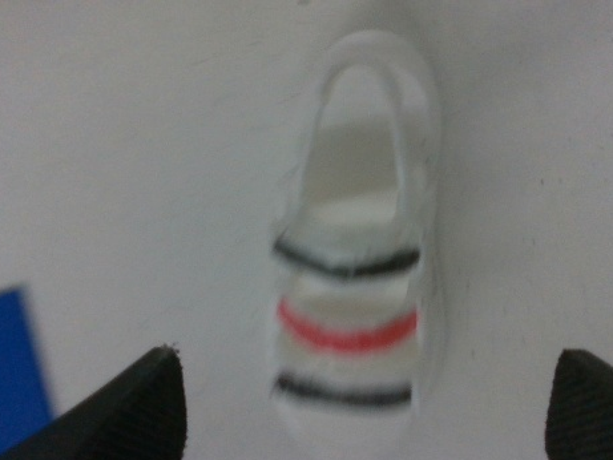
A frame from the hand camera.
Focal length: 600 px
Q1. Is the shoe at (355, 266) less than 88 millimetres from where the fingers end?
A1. Yep

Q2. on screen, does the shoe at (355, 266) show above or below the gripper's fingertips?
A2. Above

